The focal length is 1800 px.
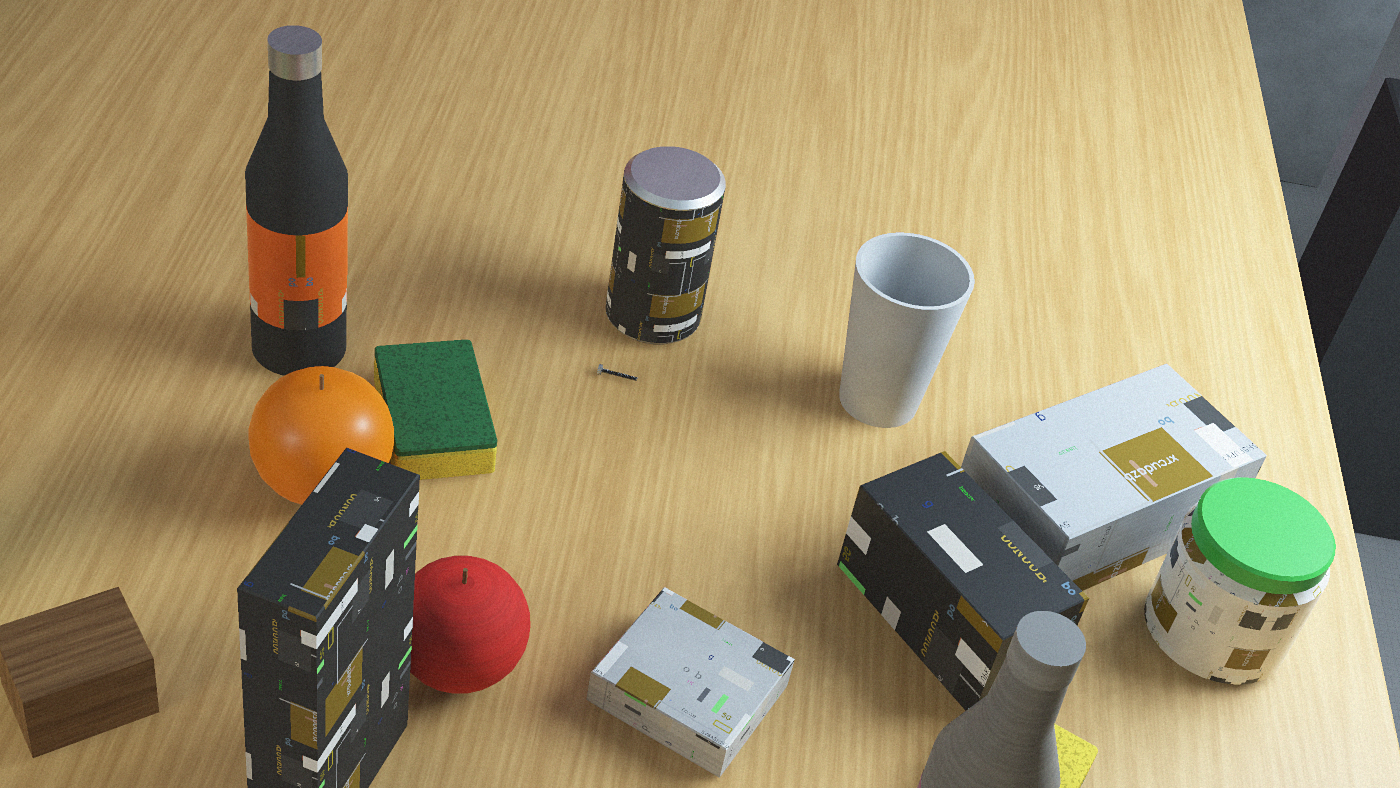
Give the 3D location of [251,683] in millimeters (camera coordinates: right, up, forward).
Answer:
(-202, -130, 809)

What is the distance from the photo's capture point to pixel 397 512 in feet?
2.683

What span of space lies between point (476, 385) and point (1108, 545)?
39.8cm

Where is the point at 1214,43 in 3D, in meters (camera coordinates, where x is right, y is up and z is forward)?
(0.464, 0.316, 1.622)

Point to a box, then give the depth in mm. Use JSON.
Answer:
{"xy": [1110, 471], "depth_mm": 1090}

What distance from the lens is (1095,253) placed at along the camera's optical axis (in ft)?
4.467

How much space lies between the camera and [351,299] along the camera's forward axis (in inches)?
47.43

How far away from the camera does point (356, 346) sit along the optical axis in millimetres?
1172

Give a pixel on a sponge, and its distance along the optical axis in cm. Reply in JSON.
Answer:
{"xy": [436, 408], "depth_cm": 109.9}

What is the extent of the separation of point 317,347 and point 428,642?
0.883ft

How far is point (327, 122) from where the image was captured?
134.6 centimetres

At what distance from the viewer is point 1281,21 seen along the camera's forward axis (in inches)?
109.68

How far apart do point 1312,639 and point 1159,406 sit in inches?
6.69

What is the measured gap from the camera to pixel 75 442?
1076 millimetres

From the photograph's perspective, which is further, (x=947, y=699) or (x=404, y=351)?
(x=404, y=351)

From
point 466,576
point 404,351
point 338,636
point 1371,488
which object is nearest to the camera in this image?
point 338,636

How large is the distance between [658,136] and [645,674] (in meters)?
0.546

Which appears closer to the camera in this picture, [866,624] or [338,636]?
[338,636]

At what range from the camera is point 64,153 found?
1.275 meters
